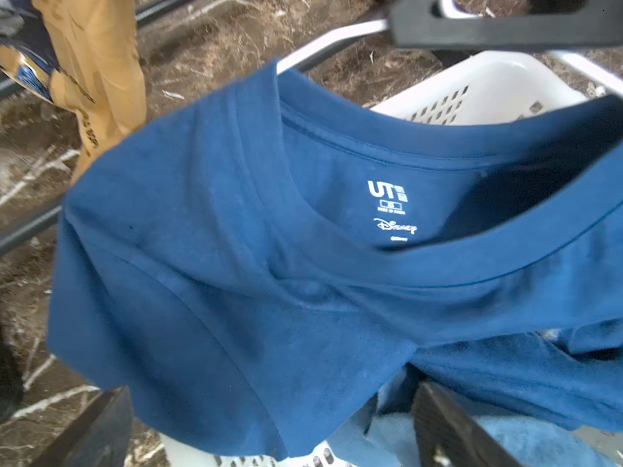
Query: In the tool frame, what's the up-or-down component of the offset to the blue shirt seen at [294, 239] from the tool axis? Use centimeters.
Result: up 0.2
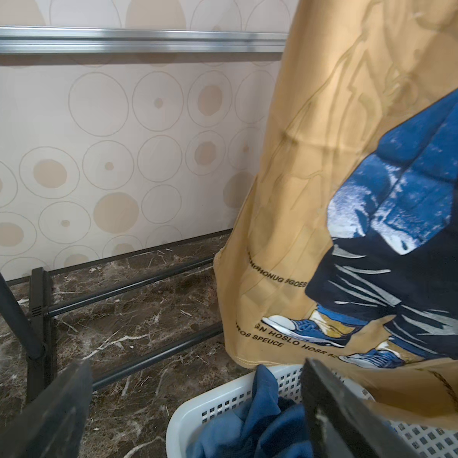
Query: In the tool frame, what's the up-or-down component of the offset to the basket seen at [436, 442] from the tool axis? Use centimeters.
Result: down 28.5
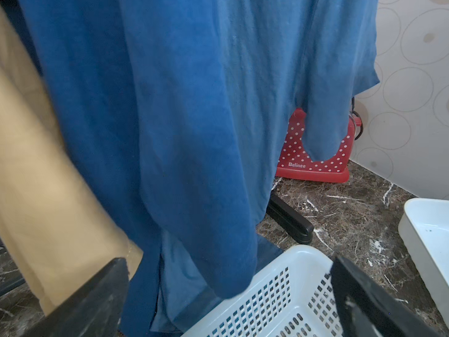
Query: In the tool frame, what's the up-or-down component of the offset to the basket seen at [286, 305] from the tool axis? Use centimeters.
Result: down 27.4
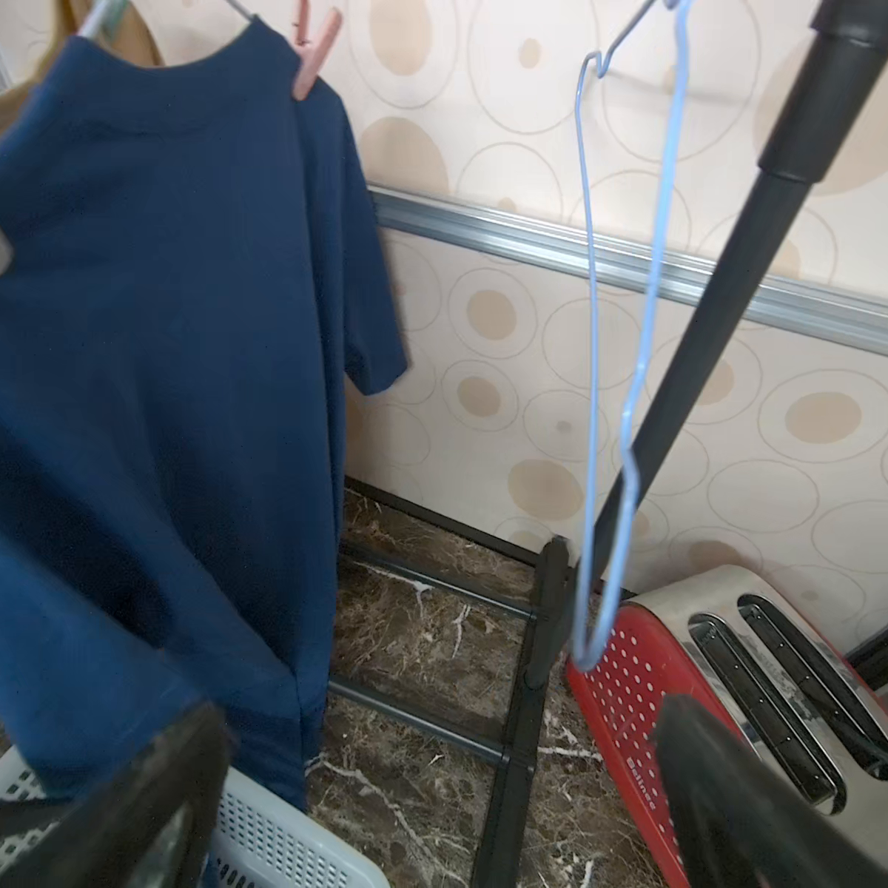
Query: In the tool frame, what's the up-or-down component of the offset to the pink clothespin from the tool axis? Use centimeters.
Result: up 15.9
